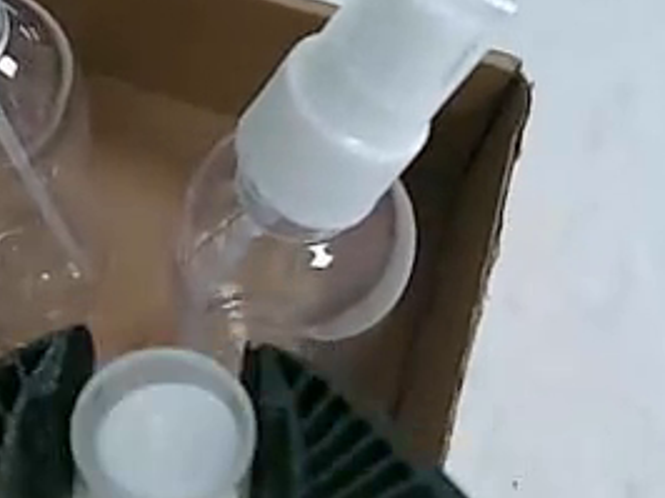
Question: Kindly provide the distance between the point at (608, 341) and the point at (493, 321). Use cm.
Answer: 2.7 cm.

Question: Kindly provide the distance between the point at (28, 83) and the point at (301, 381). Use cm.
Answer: 8.9 cm.

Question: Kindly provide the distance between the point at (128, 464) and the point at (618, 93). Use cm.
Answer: 22.0 cm.

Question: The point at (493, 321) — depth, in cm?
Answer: 27.8 cm.

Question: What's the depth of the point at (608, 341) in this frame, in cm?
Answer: 27.9 cm.

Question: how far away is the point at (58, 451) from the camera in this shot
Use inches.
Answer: 4.8 in.

